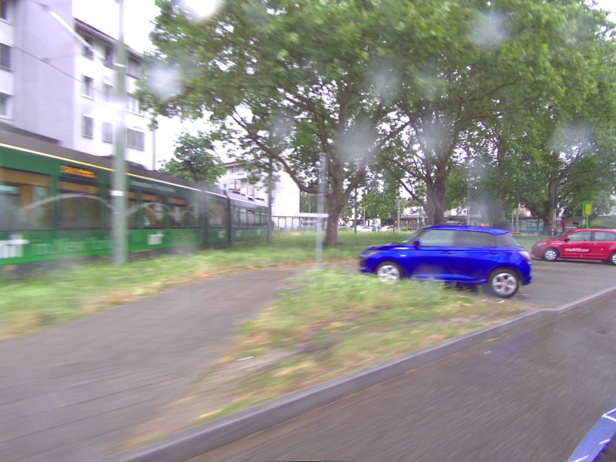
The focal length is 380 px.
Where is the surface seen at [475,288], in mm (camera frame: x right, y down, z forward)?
(3905, 1296, 8931)

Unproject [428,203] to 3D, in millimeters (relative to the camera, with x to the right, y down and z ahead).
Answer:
(10006, -2214, 31793)

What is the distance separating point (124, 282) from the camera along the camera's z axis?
7319mm

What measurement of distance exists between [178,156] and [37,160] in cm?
4218

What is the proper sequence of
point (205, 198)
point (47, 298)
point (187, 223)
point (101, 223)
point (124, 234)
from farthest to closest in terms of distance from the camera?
point (205, 198) > point (187, 223) > point (101, 223) > point (124, 234) > point (47, 298)

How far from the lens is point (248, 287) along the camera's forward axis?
8.02 m

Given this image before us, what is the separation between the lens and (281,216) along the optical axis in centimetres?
6064

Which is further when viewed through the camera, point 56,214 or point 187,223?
point 187,223

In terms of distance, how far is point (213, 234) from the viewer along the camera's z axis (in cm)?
1902

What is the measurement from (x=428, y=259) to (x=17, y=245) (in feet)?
29.0

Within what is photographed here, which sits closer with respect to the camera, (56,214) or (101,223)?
(56,214)

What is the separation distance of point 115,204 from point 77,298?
4276mm

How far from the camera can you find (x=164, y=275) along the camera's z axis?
856 cm

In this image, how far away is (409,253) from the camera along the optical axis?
8.76 m

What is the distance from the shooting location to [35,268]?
825 centimetres

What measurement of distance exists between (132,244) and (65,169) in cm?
332

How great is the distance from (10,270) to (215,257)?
5.28m

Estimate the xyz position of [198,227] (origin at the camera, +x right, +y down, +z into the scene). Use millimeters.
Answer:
(-4958, -152, 17256)

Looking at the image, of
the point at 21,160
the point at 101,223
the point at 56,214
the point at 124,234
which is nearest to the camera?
the point at 21,160

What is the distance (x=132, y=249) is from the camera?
12168mm

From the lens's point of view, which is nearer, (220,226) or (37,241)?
(37,241)

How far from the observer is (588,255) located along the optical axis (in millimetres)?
16334

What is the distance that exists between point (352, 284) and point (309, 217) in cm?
5658
